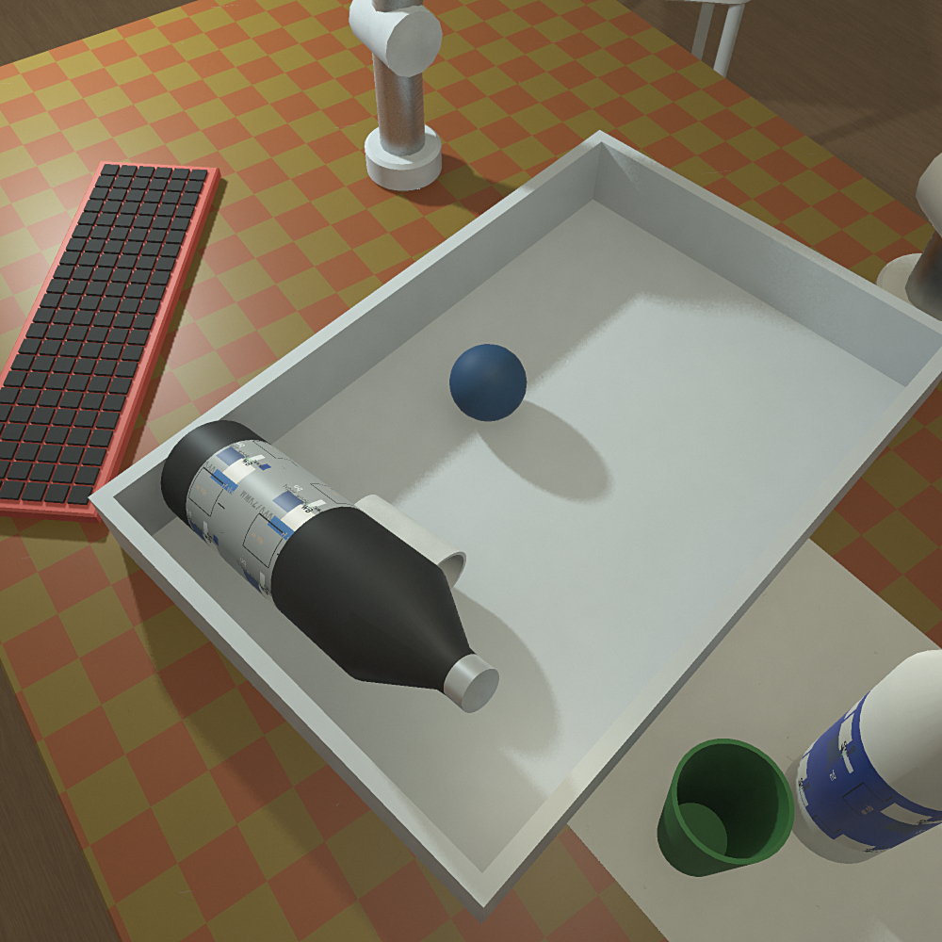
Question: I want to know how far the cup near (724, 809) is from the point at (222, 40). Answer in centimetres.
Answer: 103.3 cm

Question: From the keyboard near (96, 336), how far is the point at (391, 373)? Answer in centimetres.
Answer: 27.3 cm

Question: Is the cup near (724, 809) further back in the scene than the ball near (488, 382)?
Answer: No

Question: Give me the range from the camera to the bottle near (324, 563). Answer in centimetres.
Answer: 56.5 cm

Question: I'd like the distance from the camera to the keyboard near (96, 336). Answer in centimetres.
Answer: 83.1 cm

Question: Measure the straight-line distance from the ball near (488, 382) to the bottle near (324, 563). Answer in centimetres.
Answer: 24.8 cm

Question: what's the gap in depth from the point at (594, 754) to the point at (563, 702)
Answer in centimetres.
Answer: 9.2 cm

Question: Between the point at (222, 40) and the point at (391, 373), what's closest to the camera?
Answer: The point at (391, 373)

